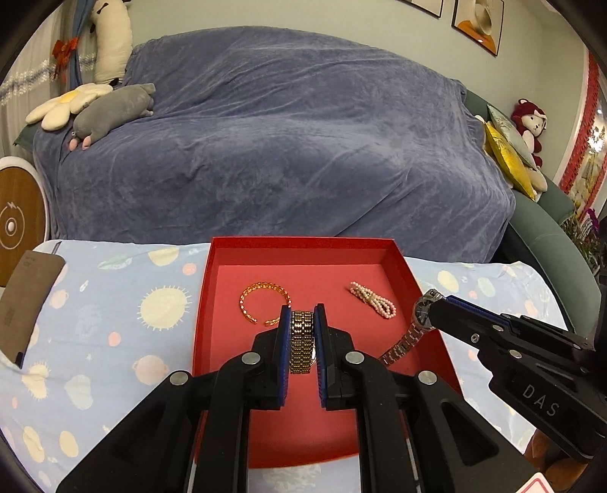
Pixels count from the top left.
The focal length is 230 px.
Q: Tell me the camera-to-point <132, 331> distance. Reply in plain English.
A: The camera is 8.1 in from point <132, 331>.
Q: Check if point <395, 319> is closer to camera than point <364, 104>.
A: yes
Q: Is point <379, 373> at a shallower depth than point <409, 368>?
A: yes
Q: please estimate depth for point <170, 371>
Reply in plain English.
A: It's about 7.4 in away.
